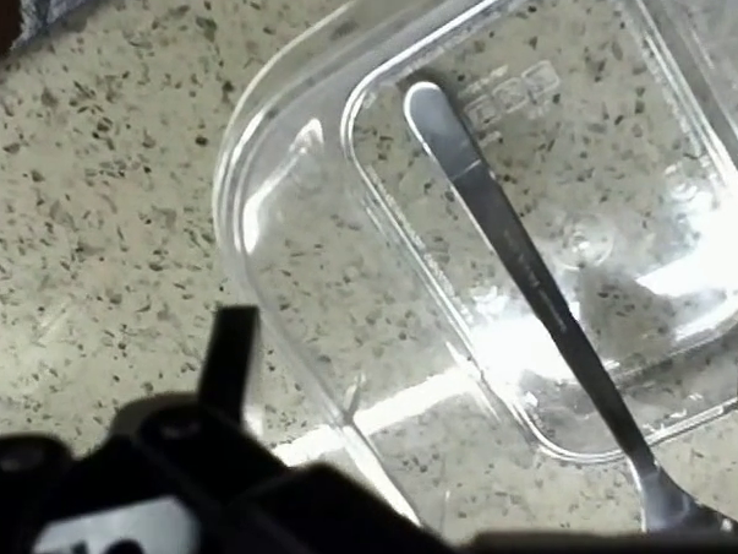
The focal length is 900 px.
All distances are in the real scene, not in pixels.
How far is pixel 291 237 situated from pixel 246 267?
0.02m

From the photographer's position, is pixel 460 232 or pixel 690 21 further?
pixel 460 232

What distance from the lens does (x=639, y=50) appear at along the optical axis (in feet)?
0.82

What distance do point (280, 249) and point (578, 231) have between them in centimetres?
9.2

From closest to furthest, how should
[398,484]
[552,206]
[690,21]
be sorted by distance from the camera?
1. [690,21]
2. [552,206]
3. [398,484]

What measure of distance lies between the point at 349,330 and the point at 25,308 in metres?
0.11

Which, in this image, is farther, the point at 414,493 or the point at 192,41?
the point at 414,493

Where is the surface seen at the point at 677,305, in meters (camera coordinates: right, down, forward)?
(0.095, 0.009, 0.281)

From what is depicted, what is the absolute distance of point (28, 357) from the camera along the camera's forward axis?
31.1cm

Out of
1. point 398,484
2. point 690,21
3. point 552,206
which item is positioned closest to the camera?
point 690,21

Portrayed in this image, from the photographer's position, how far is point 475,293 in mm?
286

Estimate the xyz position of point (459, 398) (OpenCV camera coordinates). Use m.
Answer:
(0.030, 0.041, 0.302)

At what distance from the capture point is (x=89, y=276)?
29.6 centimetres

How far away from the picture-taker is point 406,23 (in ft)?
0.83

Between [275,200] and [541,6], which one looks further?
[275,200]

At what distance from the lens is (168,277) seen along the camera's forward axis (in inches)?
11.55

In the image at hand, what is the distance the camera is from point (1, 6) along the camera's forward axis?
80.4cm

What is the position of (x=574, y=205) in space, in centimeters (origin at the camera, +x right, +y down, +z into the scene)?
(6.2, -2.2, 27.1)

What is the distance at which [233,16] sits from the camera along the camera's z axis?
0.26m

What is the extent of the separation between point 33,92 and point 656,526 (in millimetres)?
218

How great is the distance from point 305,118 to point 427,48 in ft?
0.14

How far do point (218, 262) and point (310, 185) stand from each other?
41mm

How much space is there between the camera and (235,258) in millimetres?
288
